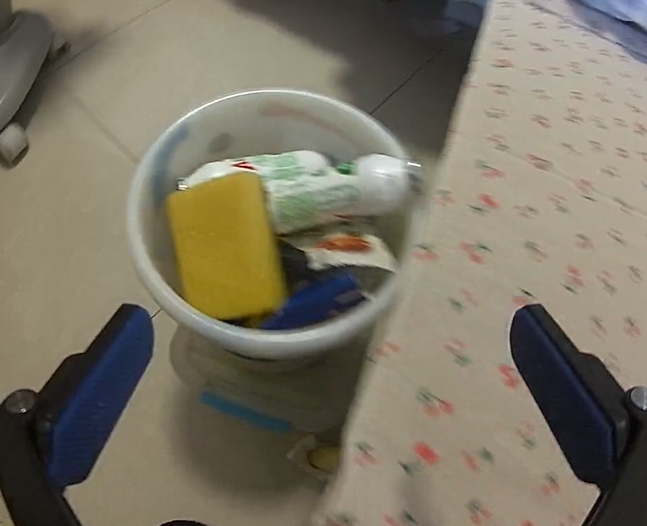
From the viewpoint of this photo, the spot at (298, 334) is 22cm away.
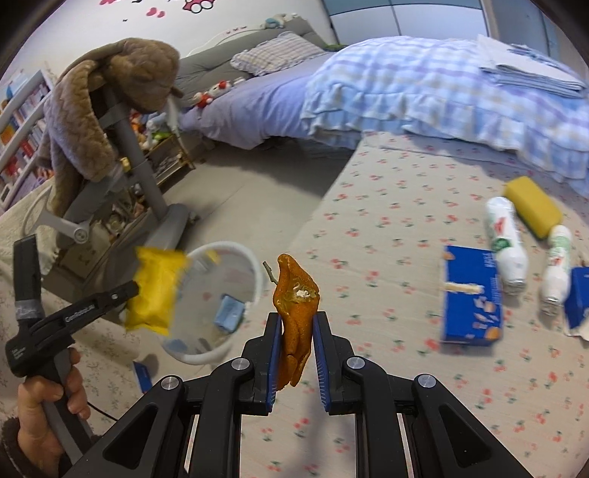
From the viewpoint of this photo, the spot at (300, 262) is 27cm away.
